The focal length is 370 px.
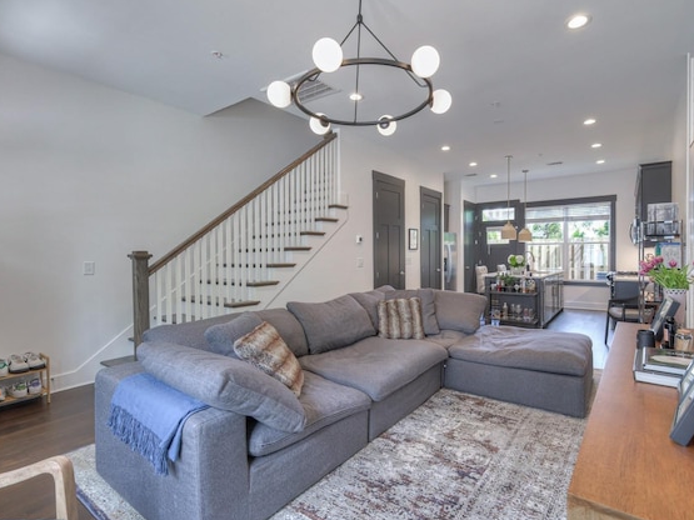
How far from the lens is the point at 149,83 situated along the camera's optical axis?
151 inches

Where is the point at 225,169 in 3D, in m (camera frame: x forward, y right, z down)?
(5.20, -1.65, -1.24)

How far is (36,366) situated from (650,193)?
292 inches

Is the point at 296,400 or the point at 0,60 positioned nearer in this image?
the point at 296,400

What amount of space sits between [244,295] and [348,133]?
275 cm

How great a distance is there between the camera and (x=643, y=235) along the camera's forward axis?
14.6 feet

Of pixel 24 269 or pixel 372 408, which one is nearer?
pixel 372 408

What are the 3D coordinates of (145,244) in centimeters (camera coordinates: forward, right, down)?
(439, -229, -18)

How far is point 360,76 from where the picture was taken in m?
3.61

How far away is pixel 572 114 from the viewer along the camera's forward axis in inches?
175

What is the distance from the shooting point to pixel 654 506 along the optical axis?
0.72 m

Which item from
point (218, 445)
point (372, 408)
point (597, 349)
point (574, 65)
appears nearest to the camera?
point (218, 445)

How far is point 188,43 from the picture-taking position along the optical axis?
3.04 m

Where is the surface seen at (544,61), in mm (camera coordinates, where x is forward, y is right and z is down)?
(3234, 1762, -1764)

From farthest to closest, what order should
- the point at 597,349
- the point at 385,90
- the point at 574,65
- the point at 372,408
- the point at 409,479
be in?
1. the point at 597,349
2. the point at 385,90
3. the point at 574,65
4. the point at 372,408
5. the point at 409,479

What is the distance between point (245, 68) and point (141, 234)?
7.27 ft

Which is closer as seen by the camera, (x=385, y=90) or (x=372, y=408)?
(x=372, y=408)

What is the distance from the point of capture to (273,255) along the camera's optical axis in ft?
14.3

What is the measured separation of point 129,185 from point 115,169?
0.21m

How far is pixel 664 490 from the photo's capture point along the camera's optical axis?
0.77m

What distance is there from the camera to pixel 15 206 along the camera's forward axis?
138 inches

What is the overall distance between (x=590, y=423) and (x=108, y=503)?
2.33 m

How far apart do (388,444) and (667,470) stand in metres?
1.87
